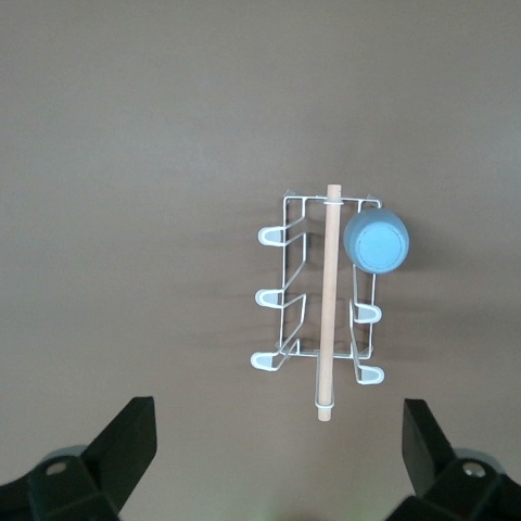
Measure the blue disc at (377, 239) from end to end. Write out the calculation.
Real size ≈ 6.7 cm
Edge pixels: (354, 263), (399, 218)
Size in pixels = √((399 - 354)² + (263 - 218)²) = 64 px
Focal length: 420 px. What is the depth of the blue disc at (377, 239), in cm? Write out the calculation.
Depth = focal length · real size / size in pixels = 420 · 6.7 / 64 = 44.0 cm
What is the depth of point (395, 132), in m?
0.564
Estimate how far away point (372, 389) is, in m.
0.626
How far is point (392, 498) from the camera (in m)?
0.653
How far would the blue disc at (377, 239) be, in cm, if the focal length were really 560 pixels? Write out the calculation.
Depth = focal length · real size / size in pixels = 560 · 6.7 / 64 = 58.6 cm
